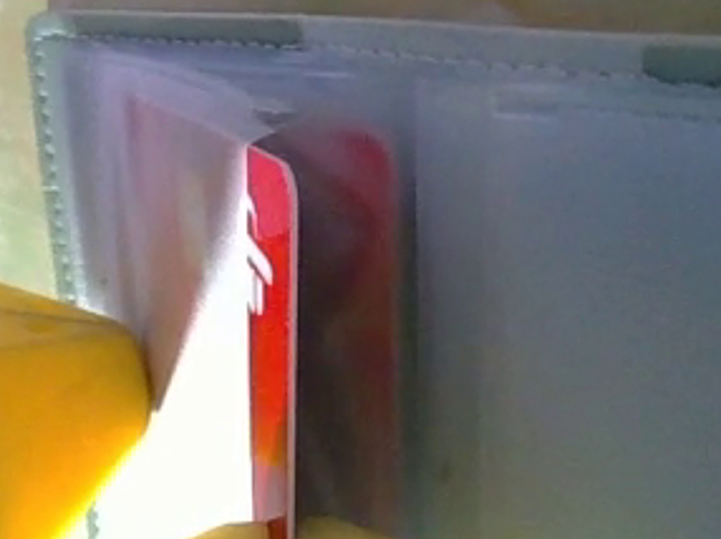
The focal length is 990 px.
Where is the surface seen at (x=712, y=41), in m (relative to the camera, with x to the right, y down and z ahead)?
(0.030, -0.020, 0.086)

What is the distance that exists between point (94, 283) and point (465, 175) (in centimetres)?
7.2

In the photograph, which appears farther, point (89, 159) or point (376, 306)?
point (89, 159)

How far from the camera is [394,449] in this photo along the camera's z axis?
0.114m

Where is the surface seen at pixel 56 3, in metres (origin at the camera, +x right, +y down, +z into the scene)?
(-0.045, -0.039, 0.140)

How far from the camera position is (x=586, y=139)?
9.2 centimetres

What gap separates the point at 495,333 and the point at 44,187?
3.32 inches

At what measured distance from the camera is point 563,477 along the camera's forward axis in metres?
0.103

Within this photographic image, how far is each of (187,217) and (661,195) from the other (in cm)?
5.9

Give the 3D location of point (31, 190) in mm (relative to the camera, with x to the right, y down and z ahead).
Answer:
(-55, -13, 158)

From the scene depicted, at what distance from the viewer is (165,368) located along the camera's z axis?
135 millimetres

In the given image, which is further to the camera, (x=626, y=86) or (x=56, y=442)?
(x=56, y=442)

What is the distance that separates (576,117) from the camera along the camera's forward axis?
0.092 metres

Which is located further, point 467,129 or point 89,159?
point 89,159

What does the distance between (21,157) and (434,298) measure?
8.4 centimetres

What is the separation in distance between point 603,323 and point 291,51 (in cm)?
4.7

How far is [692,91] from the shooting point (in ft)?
0.283

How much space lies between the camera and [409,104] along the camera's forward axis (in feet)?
0.338

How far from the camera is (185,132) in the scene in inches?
4.77

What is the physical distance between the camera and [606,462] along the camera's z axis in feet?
0.325

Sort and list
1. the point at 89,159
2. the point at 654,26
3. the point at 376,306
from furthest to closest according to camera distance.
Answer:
the point at 89,159 → the point at 376,306 → the point at 654,26

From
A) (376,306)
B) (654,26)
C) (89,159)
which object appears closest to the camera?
(654,26)
